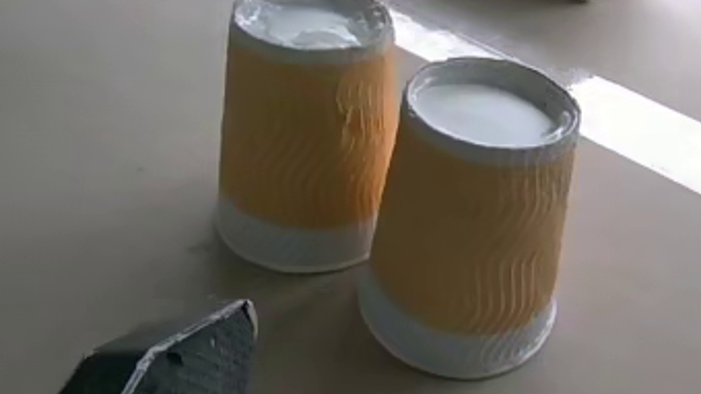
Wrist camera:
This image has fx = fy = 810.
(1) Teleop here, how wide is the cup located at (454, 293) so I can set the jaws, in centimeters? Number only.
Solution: 5.7
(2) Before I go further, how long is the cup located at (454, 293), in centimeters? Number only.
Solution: 10.2
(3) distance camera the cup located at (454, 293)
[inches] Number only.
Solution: 9.9
